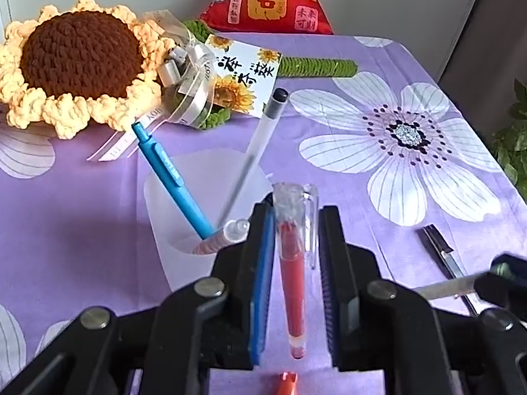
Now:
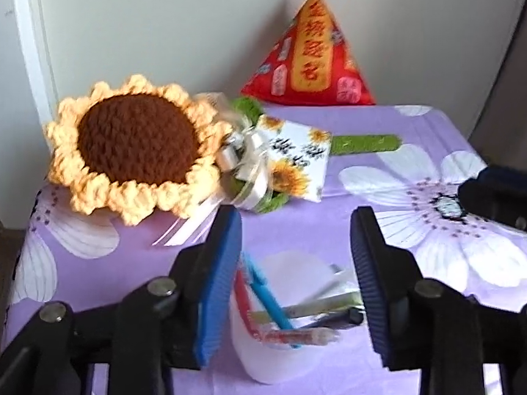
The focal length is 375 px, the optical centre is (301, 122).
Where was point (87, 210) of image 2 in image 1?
[21, 124]
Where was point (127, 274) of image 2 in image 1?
[60, 191]
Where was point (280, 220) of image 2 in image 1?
[221, 136]
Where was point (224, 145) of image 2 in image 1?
[167, 60]
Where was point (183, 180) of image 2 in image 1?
[122, 94]
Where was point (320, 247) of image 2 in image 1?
[261, 164]
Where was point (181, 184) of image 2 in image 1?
[119, 98]
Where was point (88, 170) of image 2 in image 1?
[28, 85]
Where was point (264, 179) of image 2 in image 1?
[204, 91]
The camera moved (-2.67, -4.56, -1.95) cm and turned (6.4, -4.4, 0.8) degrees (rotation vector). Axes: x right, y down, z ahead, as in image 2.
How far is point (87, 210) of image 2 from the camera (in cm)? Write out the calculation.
Same point in image 1: (21, 124)
Lens distortion: too large to triangulate
Depth ~ 29.5 cm
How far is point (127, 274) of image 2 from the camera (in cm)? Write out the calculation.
Same point in image 1: (60, 191)
Lens distortion: too large to triangulate
Depth ~ 29.7 cm
